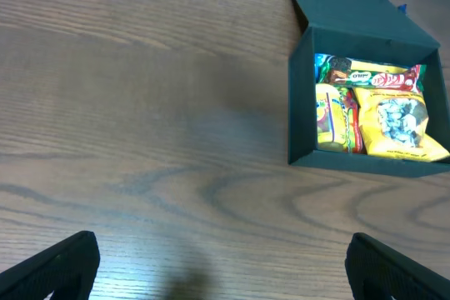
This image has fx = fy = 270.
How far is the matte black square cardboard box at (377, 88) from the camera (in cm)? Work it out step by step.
Actual size ≈ 21.4 cm
Edge pixels: (289, 88), (444, 88)
Apparent size = 444 - 289 = 155 px
Distance from the camera = focal length · actual size / apparent size = 270 · 21.4 / 155 = 37.3 cm
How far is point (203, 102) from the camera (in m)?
0.403
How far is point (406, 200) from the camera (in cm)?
40.1
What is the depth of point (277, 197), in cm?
37.8
